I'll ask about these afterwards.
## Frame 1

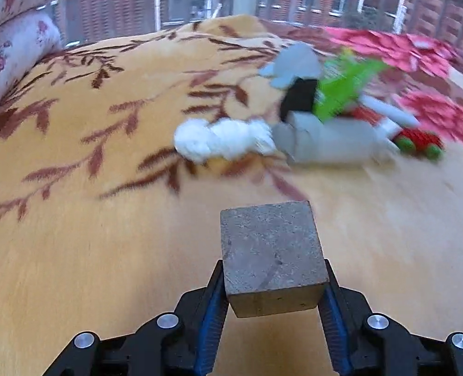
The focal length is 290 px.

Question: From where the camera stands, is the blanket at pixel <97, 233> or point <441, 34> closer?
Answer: the blanket at pixel <97, 233>

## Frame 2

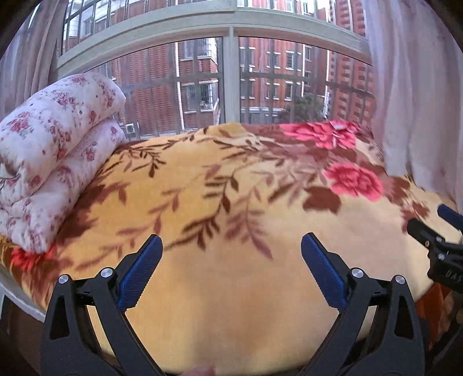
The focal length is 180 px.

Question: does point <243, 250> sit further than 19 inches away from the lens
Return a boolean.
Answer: false

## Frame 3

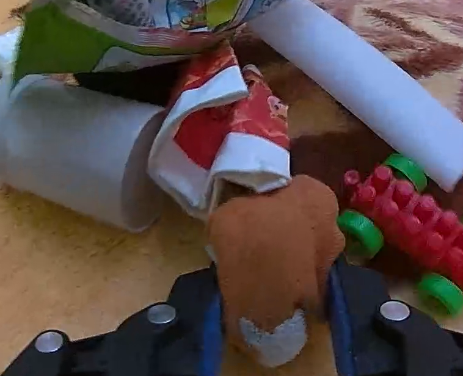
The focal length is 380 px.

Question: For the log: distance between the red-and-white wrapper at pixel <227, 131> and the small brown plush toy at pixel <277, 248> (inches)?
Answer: 1.6 inches

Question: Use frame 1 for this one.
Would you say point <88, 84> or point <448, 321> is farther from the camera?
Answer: point <88, 84>

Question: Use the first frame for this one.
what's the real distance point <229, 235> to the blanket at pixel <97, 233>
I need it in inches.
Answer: 4.7 inches

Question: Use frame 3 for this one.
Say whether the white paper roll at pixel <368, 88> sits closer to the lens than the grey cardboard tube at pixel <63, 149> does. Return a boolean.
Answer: false

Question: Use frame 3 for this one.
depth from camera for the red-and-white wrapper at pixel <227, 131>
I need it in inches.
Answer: 4.5 inches

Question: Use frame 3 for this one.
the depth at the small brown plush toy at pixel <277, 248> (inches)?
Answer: 3.8 inches

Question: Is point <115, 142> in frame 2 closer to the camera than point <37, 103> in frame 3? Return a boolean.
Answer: false

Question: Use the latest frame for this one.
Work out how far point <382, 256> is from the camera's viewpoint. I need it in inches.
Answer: 5.1 inches

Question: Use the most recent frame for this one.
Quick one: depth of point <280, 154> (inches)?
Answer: 4.5 inches

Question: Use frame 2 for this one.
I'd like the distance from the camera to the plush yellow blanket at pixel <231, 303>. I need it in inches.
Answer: 6.9 inches

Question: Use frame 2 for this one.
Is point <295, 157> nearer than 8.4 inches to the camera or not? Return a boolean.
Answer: false

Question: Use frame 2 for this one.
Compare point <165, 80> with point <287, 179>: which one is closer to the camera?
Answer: point <287, 179>

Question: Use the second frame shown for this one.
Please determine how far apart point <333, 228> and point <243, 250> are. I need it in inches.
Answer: 6.8 inches

